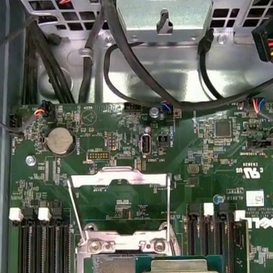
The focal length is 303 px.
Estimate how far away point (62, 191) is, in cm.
22.7
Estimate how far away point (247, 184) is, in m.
0.225
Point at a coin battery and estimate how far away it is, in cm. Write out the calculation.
Pixel: (59, 141)
Endpoints: (48, 131), (73, 150)
Size in the image = √((73 − 48)² + (150 − 131)²) = 31 px
Physical size ≈ 2.4 cm
Depth = focal length × physical size ÷ size in the image = 303 × 2.4 ÷ 31 = 23.5 cm
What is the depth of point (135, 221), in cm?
22.4
